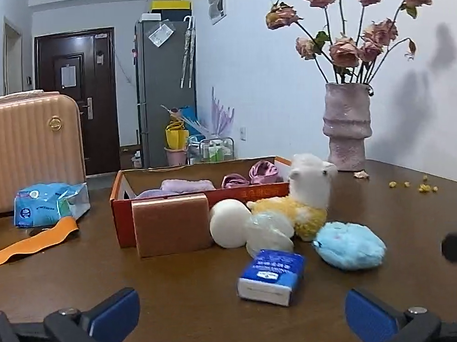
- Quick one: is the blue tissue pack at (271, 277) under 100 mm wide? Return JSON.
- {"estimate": true}
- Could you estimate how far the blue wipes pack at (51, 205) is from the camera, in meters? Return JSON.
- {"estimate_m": 0.540}
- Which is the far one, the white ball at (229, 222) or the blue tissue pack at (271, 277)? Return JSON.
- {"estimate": "white ball"}
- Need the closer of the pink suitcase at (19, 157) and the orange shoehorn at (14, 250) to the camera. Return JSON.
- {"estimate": "orange shoehorn"}
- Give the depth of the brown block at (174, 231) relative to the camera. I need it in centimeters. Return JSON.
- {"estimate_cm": 43.1}
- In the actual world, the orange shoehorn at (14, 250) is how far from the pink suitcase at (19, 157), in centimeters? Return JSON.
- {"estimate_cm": 25.0}
